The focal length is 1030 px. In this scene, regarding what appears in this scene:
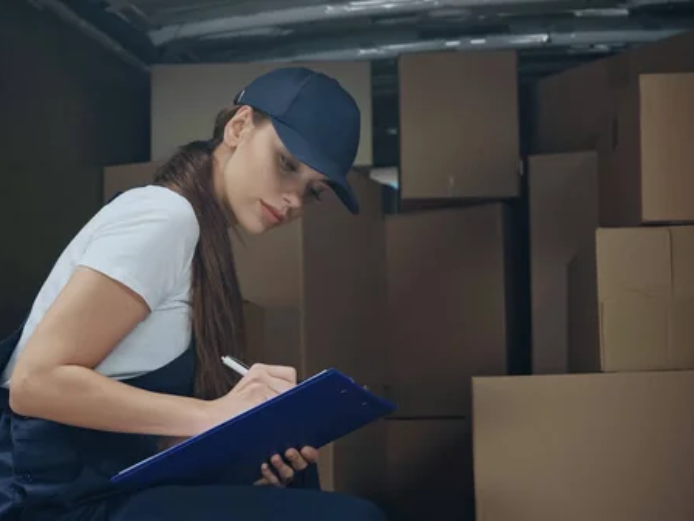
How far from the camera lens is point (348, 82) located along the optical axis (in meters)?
1.93

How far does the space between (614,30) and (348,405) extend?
3.85ft

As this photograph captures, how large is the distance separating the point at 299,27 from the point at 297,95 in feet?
2.61

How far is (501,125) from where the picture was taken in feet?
6.21

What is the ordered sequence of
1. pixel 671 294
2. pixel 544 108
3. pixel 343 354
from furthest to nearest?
pixel 544 108 → pixel 343 354 → pixel 671 294

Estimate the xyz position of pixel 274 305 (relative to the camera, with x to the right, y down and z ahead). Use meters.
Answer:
(-0.11, 0.07, 1.58)

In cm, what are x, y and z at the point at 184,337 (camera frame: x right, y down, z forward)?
(-17, 8, 106)

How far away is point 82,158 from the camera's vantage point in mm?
1901

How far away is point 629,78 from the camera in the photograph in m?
1.86

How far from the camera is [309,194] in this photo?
1.19 meters

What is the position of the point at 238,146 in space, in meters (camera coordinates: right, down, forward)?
(-0.12, -0.13, 1.16)

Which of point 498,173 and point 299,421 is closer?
point 299,421

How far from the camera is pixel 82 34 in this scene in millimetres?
1915

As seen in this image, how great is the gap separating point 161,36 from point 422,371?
2.63 ft

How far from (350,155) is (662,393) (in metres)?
0.58

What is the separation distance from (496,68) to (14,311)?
95cm

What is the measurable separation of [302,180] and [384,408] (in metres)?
0.27

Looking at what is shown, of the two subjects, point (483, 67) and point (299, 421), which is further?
point (483, 67)

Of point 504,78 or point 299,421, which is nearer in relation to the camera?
point 299,421

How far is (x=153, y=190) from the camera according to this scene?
1.03 meters

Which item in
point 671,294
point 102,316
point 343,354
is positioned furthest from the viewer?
point 343,354

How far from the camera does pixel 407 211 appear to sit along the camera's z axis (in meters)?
1.99

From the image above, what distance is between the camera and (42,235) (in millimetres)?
1791
